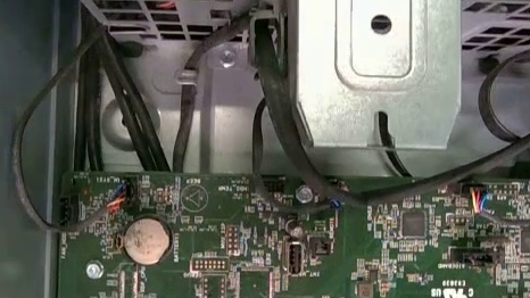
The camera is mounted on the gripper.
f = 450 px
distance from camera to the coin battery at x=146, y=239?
Looking through the camera, the coin battery at x=146, y=239 is about 19.8 centimeters away.

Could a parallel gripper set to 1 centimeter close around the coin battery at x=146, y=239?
No

